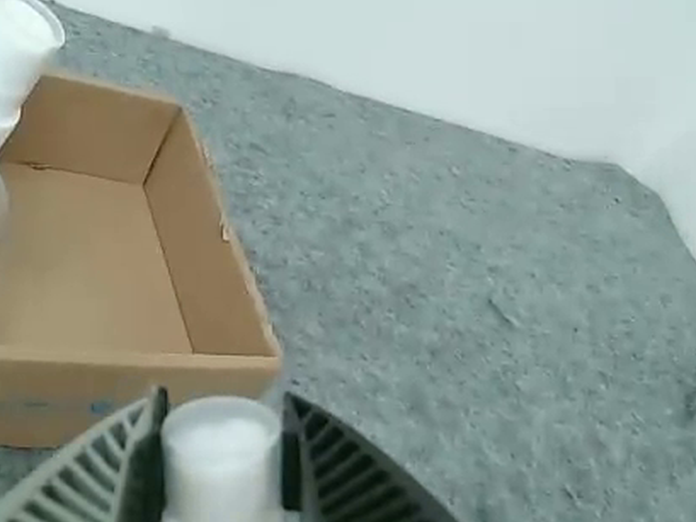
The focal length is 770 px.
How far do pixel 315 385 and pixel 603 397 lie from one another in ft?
0.68

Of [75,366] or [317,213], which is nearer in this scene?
[75,366]

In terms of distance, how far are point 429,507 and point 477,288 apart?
15.31 inches

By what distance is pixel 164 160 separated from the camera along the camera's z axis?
37.2 centimetres

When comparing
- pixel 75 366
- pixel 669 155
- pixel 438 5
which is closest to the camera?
pixel 75 366

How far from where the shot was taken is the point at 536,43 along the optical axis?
632 mm

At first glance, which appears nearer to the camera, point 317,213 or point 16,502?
point 16,502

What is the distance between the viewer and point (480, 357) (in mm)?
431

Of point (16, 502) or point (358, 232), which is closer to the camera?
point (16, 502)

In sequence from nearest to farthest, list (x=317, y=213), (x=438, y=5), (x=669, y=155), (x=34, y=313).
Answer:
1. (x=34, y=313)
2. (x=317, y=213)
3. (x=438, y=5)
4. (x=669, y=155)

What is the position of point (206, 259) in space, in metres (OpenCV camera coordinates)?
(-0.063, -0.001, 0.337)

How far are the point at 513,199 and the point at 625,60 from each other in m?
0.17

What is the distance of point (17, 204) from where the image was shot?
330 mm

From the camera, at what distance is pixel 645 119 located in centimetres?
74.1

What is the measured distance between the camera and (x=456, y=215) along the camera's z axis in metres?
0.54

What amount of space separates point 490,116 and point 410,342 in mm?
322

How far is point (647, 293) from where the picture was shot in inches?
24.00

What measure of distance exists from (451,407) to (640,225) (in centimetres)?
39.1

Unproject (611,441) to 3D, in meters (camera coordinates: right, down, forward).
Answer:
(0.147, 0.102, 0.444)

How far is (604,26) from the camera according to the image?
25.29 inches

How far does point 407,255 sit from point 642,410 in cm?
17.1

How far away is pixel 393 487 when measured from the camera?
0.11 meters

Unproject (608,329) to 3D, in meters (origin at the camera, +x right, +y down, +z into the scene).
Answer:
(0.174, 0.046, 0.535)
